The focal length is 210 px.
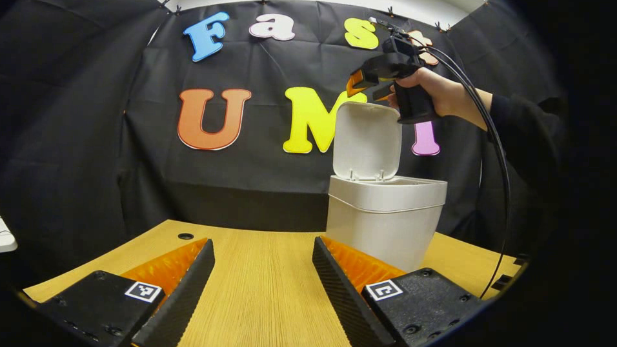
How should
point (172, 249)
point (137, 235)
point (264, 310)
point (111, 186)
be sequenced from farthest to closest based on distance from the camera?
point (137, 235) > point (111, 186) > point (172, 249) > point (264, 310)

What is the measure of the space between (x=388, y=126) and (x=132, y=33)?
1.086m

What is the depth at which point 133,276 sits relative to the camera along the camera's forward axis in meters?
0.066

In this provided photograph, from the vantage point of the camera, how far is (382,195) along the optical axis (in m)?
0.275

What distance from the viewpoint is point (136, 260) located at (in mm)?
323

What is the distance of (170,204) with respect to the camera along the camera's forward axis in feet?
2.210

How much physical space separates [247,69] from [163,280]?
0.852 m

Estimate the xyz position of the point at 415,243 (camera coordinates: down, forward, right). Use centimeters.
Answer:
(14.1, 31.2, 19.4)

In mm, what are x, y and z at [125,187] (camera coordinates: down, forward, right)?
(85, 579, -712)

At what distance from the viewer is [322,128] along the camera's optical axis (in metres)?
0.773

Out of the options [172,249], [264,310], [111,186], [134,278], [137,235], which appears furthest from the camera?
[137,235]

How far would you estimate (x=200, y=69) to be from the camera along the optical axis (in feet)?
2.179

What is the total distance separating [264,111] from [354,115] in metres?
0.412

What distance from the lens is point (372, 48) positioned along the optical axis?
32.17 inches

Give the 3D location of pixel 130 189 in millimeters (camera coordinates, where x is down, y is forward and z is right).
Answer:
(97, 595, -700)

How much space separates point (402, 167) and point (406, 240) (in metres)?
0.626

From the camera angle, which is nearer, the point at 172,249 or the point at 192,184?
the point at 172,249

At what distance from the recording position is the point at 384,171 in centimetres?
48.9

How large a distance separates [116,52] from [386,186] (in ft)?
3.343

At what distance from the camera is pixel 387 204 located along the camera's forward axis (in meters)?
0.275

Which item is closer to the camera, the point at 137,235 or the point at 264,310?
the point at 264,310

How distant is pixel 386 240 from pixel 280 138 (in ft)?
1.877
